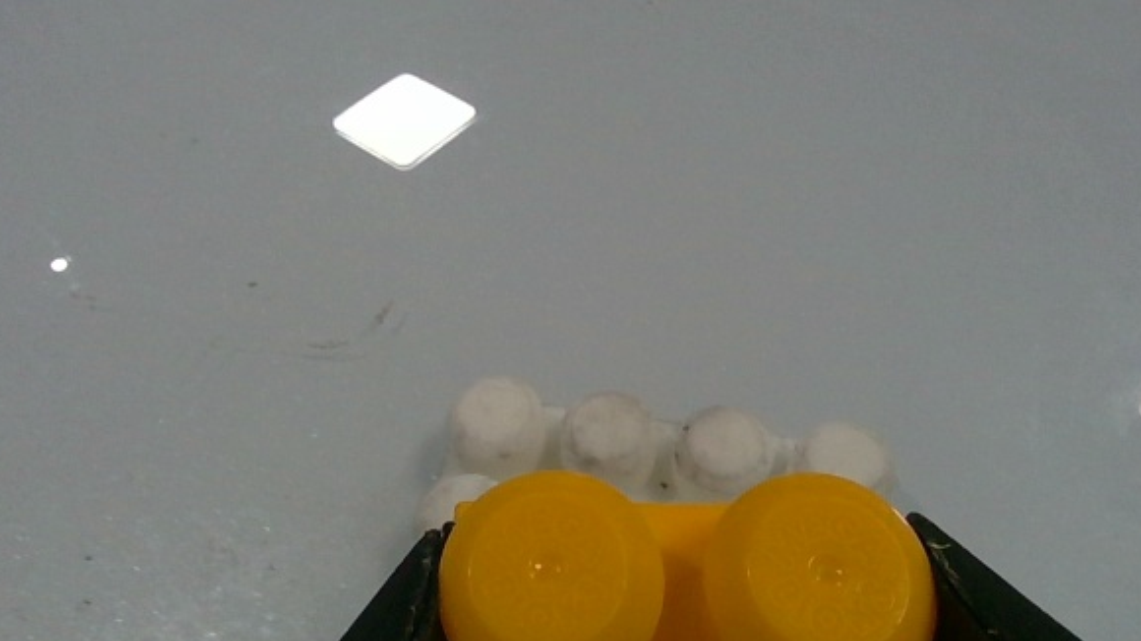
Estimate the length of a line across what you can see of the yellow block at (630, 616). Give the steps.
True span ≈ 5.2 cm
Edges: (443, 615), (933, 619)
Span in pixels = sqrt((933 - 443)^2 + (619 - 615)^2) = 490 px
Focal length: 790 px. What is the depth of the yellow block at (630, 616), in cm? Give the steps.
Depth = focal length * true span / span in pixels = 790 * 5.2 / 490 = 8.4 cm
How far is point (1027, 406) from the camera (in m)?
0.26
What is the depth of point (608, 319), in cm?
27.7
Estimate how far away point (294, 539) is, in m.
0.23
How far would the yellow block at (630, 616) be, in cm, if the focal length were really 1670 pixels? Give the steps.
Depth = focal length * true span / span in pixels = 1670 * 5.2 / 490 = 17.7 cm
